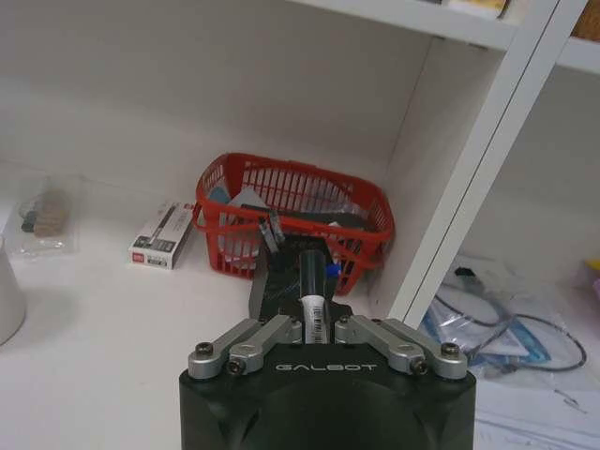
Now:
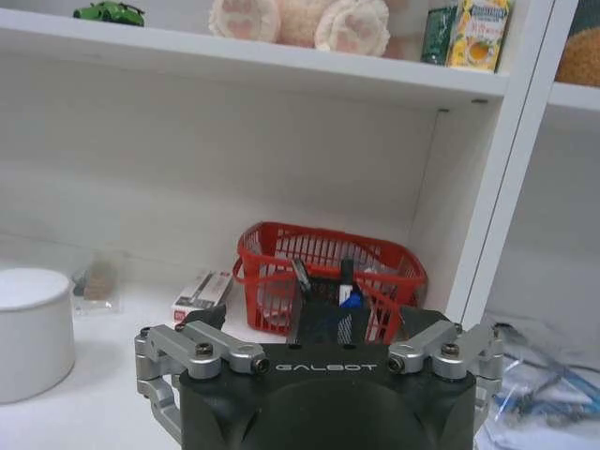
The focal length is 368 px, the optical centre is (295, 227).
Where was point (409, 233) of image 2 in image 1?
[384, 172]
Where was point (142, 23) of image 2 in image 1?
out of view
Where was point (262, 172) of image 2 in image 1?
[228, 96]
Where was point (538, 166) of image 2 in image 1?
[532, 108]
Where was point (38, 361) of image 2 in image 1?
out of view
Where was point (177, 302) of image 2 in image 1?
[136, 243]
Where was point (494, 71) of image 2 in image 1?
[501, 13]
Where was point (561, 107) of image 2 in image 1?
[571, 67]
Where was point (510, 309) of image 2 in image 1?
[475, 251]
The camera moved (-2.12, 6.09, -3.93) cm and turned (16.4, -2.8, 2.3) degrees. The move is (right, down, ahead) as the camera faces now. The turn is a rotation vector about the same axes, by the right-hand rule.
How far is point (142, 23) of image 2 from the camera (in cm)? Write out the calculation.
Same point in image 1: out of view, so can't triangulate
Depth ≈ 37.9 cm
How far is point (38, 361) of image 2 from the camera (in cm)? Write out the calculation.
Same point in image 1: out of view, so can't triangulate
Depth ≈ 33.1 cm
